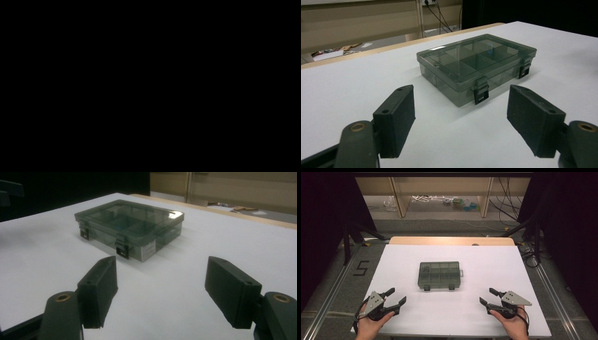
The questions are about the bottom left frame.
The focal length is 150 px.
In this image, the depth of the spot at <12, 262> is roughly 271 millimeters.
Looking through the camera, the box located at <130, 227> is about 262 millimeters away.
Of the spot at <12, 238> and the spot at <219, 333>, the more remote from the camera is the spot at <12, 238>.
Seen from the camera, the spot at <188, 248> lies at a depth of 283 millimeters.
